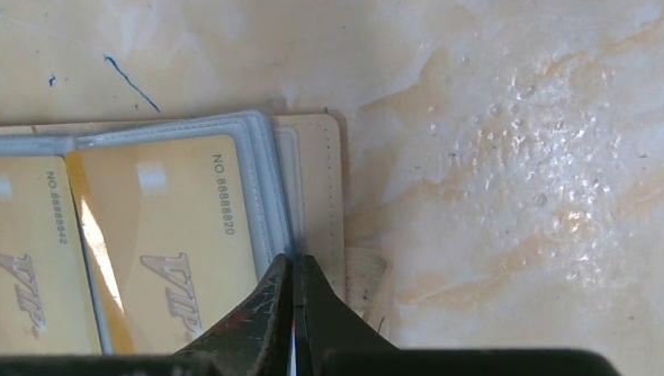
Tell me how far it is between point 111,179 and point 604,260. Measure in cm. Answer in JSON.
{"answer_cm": 14.7}

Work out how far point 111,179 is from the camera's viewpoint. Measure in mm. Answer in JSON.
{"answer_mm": 146}

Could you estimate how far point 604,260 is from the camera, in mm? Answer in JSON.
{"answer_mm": 140}

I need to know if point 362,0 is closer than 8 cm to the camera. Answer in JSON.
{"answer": false}

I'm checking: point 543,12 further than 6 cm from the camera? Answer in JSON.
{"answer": true}

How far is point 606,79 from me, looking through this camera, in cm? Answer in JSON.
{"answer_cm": 12.9}

